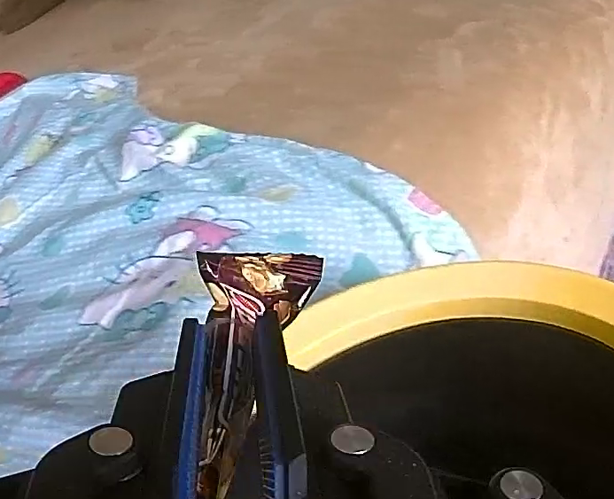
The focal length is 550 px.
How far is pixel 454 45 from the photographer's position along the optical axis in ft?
1.617

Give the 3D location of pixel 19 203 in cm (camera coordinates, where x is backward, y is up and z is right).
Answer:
(-43.5, 3.9, -25.2)

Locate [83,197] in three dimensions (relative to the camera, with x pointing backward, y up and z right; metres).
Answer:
(-0.427, 0.043, -0.185)

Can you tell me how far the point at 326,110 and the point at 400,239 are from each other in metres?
0.165

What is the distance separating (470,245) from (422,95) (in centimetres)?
14.6

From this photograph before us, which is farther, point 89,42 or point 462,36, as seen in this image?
point 89,42

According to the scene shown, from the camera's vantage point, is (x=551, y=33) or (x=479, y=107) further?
(x=551, y=33)

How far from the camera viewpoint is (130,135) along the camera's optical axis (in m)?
0.437

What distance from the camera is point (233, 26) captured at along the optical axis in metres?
0.727

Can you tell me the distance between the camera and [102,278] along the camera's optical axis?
351mm

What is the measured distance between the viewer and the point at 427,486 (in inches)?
2.77

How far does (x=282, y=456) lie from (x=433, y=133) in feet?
1.194

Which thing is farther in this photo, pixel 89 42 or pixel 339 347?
pixel 89 42

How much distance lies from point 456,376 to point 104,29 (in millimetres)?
974

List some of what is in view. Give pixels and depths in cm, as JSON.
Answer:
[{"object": "beige bed", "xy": [400, 59], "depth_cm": 49.8}, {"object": "brown candy wrapper", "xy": [253, 291], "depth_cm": 13.0}]

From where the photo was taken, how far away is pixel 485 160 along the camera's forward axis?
395 mm

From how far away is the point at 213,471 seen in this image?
0.110 metres

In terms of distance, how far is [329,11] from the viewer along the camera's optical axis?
25.76 inches
